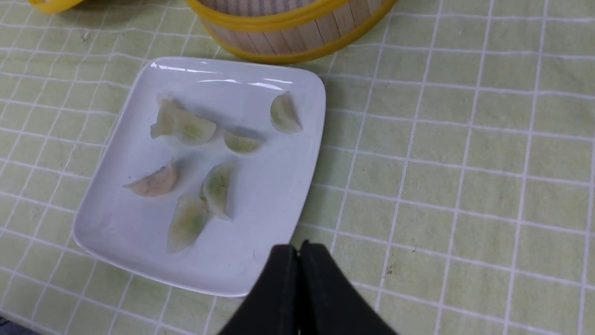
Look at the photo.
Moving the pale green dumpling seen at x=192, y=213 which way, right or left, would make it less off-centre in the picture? Right
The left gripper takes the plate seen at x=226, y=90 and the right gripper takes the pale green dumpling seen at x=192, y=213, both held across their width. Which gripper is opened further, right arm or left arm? Left arm
